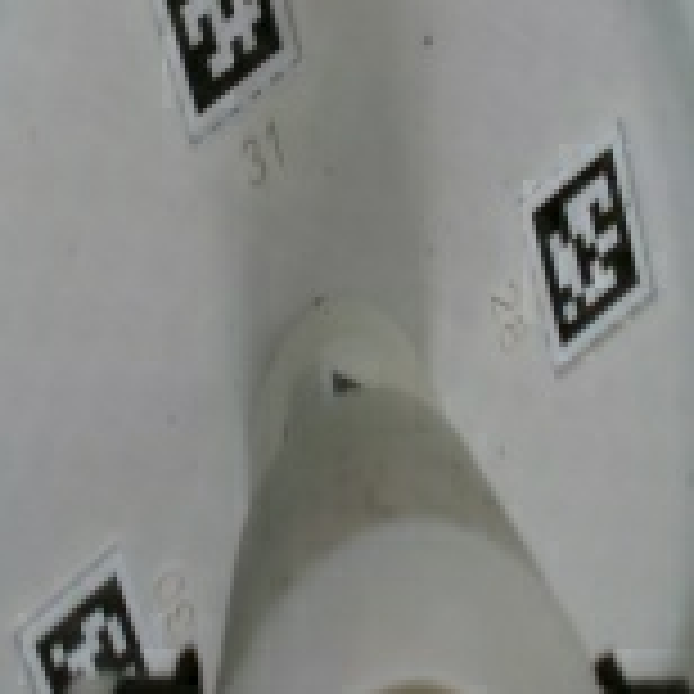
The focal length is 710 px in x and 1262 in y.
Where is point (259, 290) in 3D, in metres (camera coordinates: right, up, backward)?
(-0.019, 0.007, -0.157)

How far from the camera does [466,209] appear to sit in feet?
0.529

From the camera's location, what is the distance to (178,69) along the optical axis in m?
0.151

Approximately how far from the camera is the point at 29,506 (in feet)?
0.511

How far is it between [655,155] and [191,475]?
0.114 m

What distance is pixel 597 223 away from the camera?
0.165 m

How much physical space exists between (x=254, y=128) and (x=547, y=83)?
66mm

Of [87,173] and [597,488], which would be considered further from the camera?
[597,488]

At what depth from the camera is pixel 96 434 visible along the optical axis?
0.512ft

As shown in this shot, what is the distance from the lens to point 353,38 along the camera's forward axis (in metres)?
0.154

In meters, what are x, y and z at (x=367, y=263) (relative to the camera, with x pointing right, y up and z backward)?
(0.005, 0.011, -0.160)

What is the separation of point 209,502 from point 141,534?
0.050 ft

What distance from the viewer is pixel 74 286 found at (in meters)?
0.152

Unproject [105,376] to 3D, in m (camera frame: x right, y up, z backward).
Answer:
(-0.052, -0.004, -0.155)

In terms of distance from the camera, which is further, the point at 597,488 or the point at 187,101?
the point at 597,488

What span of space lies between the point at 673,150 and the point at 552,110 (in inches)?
1.17

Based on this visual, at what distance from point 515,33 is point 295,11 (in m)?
0.049

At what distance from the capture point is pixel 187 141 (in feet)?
0.500

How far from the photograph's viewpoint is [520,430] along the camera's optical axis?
0.168 meters

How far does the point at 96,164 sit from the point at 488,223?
8.6cm
